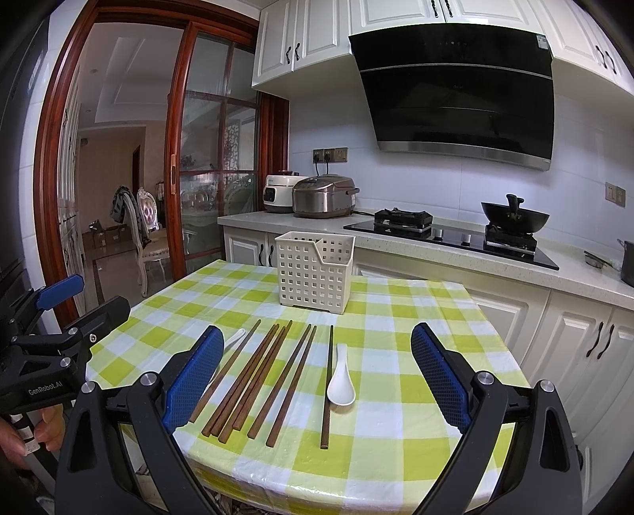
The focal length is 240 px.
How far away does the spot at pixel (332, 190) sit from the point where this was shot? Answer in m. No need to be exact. 1.13 metres
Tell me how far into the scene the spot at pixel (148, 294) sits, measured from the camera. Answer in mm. 2024 millimetres
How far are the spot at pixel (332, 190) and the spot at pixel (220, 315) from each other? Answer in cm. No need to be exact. 84 centimetres
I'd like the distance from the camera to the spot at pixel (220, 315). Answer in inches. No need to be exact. 18 inches
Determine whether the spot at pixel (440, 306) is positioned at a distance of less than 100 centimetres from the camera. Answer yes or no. yes
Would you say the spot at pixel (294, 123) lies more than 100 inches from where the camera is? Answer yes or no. no
